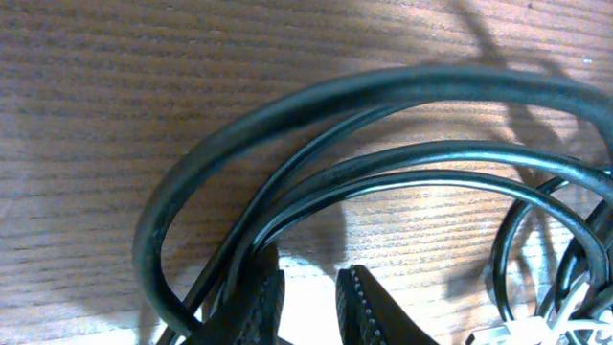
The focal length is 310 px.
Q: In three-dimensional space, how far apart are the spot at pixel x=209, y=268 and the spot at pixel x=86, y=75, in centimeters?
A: About 5.6 cm.
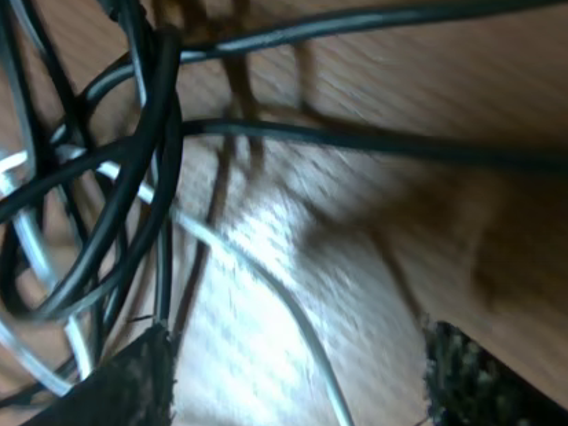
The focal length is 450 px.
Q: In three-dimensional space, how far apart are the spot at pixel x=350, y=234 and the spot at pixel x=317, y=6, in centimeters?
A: About 5.8 cm.
